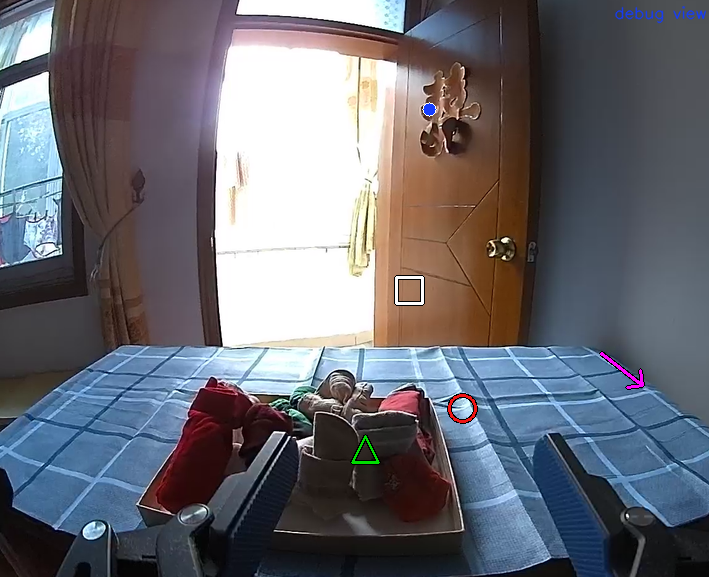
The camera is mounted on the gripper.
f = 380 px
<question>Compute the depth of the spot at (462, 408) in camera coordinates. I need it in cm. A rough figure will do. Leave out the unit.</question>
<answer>51</answer>
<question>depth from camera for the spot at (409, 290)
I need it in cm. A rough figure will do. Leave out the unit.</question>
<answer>146</answer>
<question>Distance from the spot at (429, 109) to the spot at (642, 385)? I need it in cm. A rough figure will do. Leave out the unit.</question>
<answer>111</answer>
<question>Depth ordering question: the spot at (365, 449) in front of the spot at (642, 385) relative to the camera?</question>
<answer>yes</answer>
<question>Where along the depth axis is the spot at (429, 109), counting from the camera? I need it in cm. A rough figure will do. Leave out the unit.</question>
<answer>124</answer>
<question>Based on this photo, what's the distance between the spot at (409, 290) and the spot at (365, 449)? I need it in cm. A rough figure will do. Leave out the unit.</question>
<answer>116</answer>
